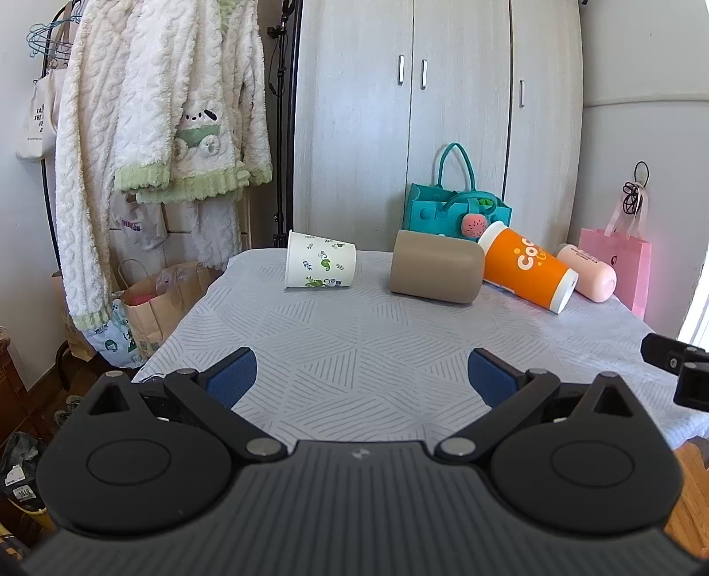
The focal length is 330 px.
Work out the camera-relative left/right, up/down and forward/back move that takes the plain tan cup @ (437,273) to the spot where the white paper cup @ (319,264) is. Answer in cm. Use signs: + is left and down and forward. Format: JSON
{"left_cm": 13.2, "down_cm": -1.0, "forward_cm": 1.2}
Is the white paper cup @ (319,264) narrow enough for the jaws at an opening of 5.6 centimeters? Format: JSON
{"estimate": false}
